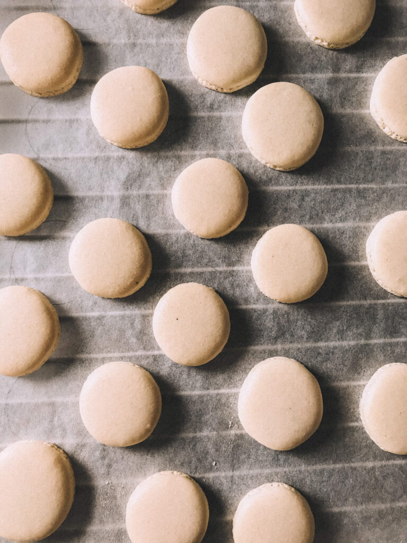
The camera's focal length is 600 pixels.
In this image, is the beige macaron near (280, 404) over 6.4 in away from the camera?
[A] Yes [B] No
A
Tell me if the spot at (123, 211) is nearer to the camera than 5 in.
[A] No [B] Yes
A
How far is it from the spot at (344, 151) over to the spot at (306, 327)? Round it.
3 in
I want to know how far the spot at (306, 327) is from the camera.
[A] 3 in [B] 11 in [C] 1 in [D] 6 in
B
